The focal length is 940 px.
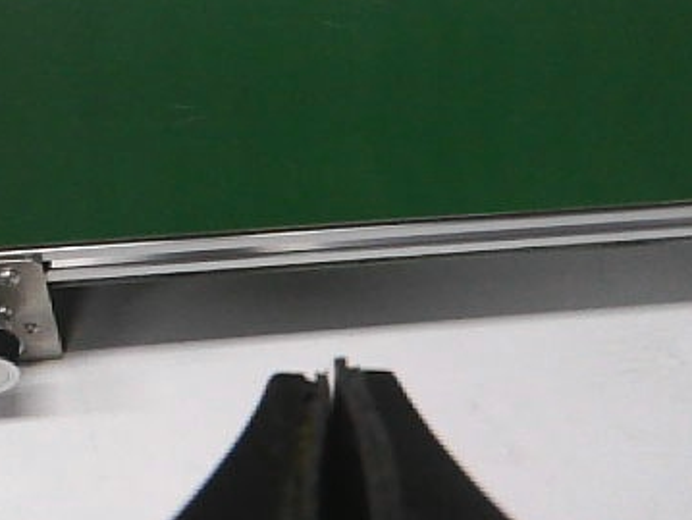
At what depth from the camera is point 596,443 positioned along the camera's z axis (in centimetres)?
38.5

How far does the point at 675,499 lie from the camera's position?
1.225ft

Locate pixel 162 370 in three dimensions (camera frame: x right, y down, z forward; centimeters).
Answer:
(-7.5, 4.5, 39.0)

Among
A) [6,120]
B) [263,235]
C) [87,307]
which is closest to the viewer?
[263,235]

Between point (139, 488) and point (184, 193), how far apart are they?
113 mm

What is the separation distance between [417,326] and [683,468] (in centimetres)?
11.9

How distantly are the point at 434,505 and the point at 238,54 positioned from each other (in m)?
0.339

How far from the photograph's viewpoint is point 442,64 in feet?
1.334

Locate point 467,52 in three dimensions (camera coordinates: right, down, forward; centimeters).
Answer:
(5.3, -9.1, 41.2)

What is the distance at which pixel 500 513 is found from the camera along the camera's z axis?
3.38 inches

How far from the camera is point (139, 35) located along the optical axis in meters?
0.406

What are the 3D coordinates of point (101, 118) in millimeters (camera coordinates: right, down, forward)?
(-98, -57, 376)

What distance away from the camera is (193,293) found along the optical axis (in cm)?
41.4

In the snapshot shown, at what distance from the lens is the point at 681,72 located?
16.31 inches

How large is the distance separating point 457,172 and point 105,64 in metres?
0.155

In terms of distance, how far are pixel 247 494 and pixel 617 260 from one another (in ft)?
1.242

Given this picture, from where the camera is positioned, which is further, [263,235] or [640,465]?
[640,465]

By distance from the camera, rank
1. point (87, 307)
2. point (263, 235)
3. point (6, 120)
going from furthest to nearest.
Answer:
1. point (87, 307)
2. point (6, 120)
3. point (263, 235)

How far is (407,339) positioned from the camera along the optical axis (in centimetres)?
40.8

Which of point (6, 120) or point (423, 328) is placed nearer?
point (6, 120)

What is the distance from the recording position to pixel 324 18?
1.377 ft
